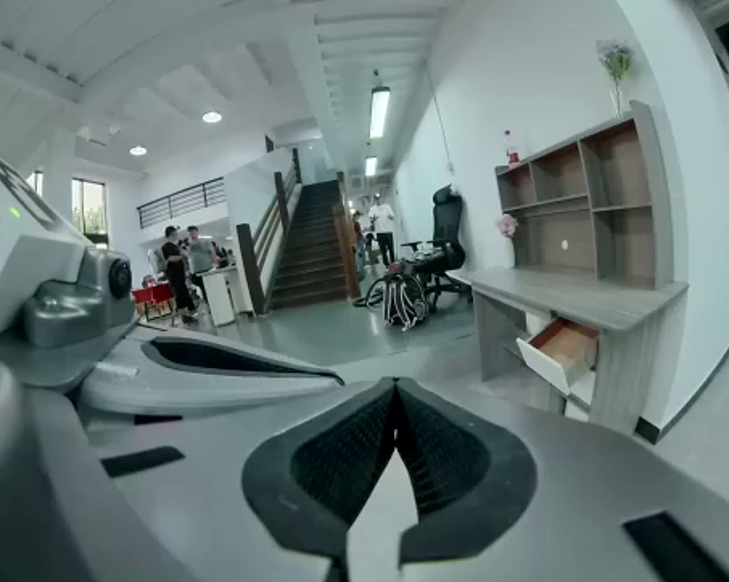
The distance between the lens and the surface at (472, 47) is 109 centimeters.
The distance between the lens and the surface at (417, 261) is 217 centimeters.
The distance between the lens and the surface at (415, 360) is 157 centimeters.
